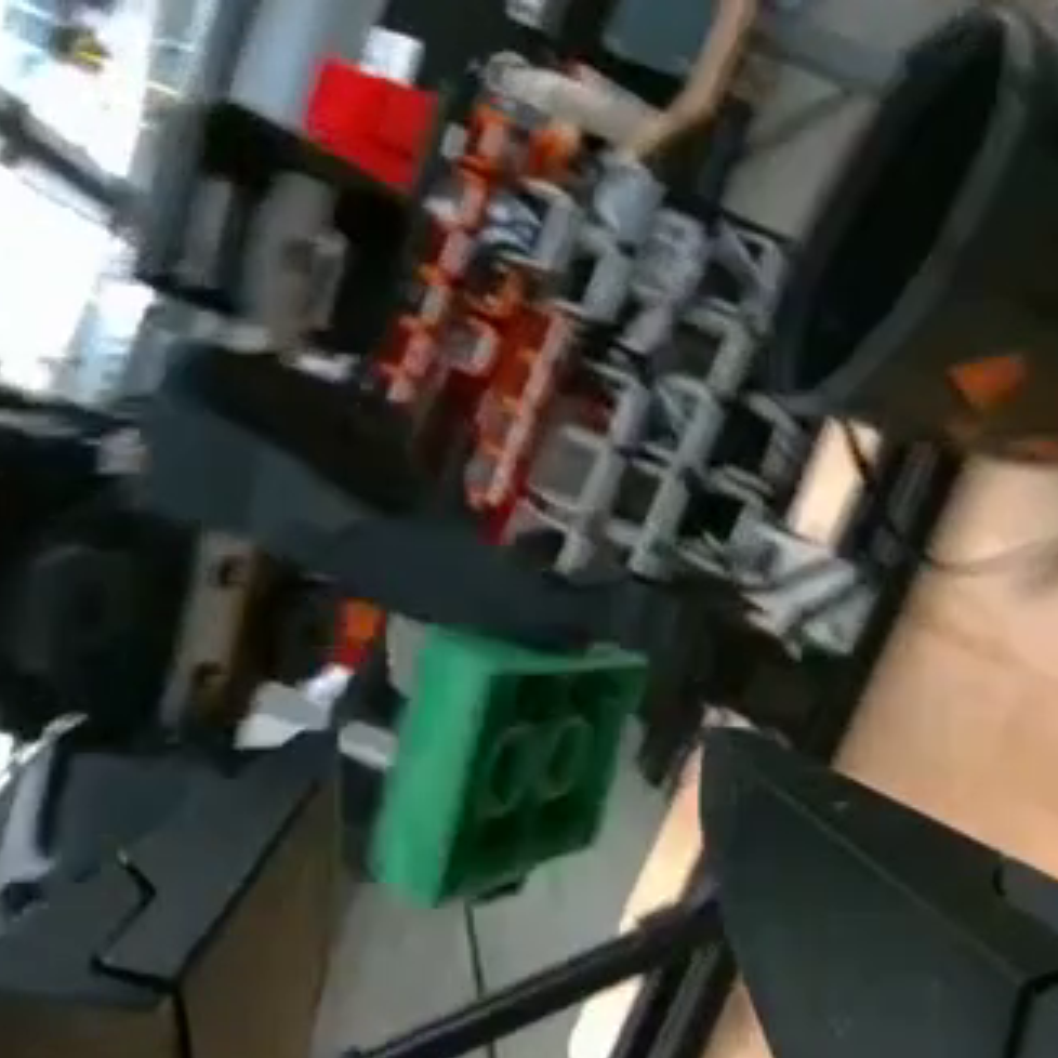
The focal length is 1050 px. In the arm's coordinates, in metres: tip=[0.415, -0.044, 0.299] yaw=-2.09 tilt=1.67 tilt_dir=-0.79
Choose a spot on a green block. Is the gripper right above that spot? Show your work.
Green block: pixel (517, 712)
Spot straight below the gripper: right of the picture
Gap right in the picture ≈ 0.001 m
Gap up in the picture ≈ 0.028 m
Picture right, in the arm's axes = (cos(yaw), sin(yaw)) = (cos(-2.09), sin(-2.09)) = (-0.496, -0.868)
Picture up, in the arm's axes = (-sin(yaw), cos(yaw)) = (0.868, -0.496)
Move = gap right · picture right + gap up · picture up = 0.001 · (-0.496, -0.868) + 0.028 · (0.868, -0.496) = (0.024, -0.015) m
New position = tip + move = (0.415, -0.044) + (0.024, -0.015) = (0.439, -0.059) m
Distance to move = √(0.024² + (-0.015)²) = 0.028 m
Lined up (within 0.02 m)? 0.028 ≥ 0.02, so no
